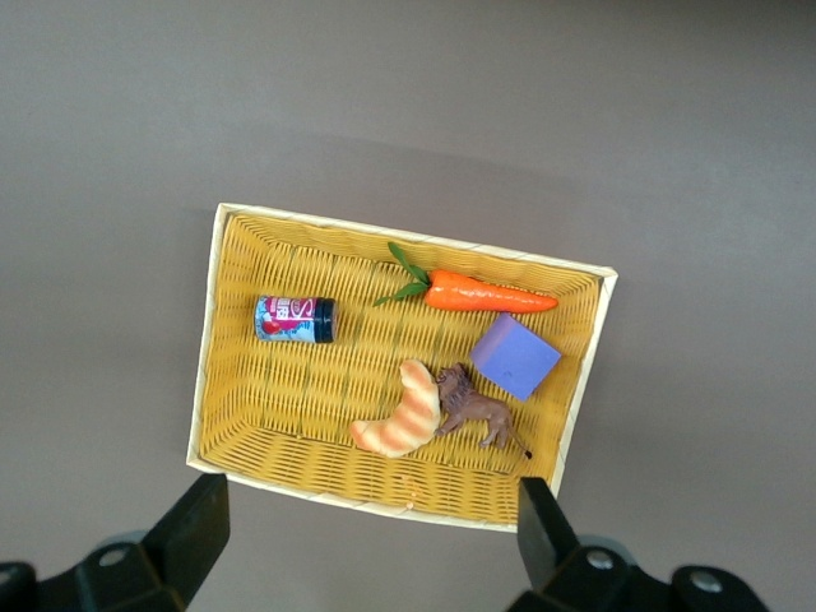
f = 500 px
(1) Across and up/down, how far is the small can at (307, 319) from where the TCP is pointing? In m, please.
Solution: left by 0.090 m, then up by 0.010 m
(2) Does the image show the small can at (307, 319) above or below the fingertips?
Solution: above
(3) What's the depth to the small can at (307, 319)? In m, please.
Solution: around 0.496 m
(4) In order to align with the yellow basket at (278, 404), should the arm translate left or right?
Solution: left
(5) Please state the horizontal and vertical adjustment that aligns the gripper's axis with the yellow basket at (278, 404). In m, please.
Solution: left by 0.136 m, then down by 0.096 m
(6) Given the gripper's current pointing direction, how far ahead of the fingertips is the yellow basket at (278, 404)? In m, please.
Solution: around 0.390 m
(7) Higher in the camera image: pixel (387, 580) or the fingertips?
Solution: the fingertips
